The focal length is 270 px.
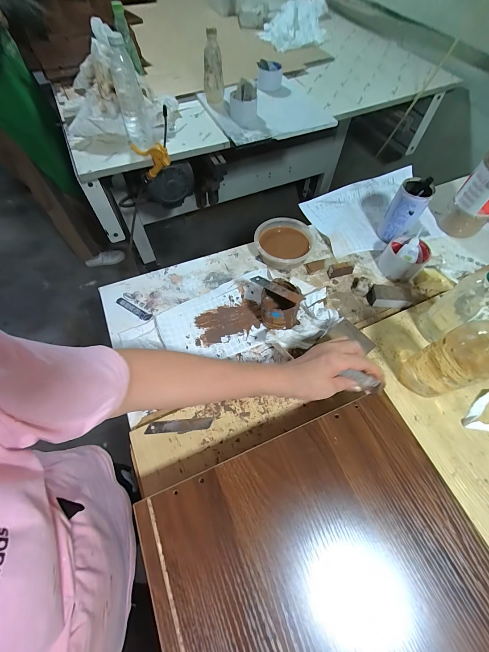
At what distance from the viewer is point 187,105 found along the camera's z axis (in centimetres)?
90.8

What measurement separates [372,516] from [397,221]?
55.4 cm

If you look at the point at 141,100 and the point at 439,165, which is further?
the point at 439,165

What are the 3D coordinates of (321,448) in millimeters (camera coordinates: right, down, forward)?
(98, 158, 351)

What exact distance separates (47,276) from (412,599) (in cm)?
202.4

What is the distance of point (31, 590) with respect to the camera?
0.190 meters

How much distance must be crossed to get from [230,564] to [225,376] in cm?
20.1

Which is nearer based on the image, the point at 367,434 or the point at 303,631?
the point at 303,631

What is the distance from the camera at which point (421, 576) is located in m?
0.294

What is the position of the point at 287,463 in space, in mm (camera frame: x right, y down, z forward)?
(53, 172, 343)

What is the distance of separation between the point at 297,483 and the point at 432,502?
0.526ft

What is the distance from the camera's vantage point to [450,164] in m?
1.148

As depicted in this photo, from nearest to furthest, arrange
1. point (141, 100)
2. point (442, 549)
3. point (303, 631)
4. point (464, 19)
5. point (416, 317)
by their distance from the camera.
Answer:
1. point (303, 631)
2. point (442, 549)
3. point (416, 317)
4. point (141, 100)
5. point (464, 19)

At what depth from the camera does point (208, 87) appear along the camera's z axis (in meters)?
0.882

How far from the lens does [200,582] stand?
0.935ft

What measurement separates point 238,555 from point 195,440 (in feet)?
0.489

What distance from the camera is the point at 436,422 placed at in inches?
16.88

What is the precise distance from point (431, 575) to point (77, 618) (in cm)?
36.9

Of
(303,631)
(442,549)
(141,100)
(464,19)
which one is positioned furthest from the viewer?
(464,19)

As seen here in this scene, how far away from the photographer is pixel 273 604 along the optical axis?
279 mm

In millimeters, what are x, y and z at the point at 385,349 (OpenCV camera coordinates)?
(250, 42, 488)

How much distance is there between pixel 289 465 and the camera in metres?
0.342

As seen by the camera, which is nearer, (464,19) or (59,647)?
(59,647)
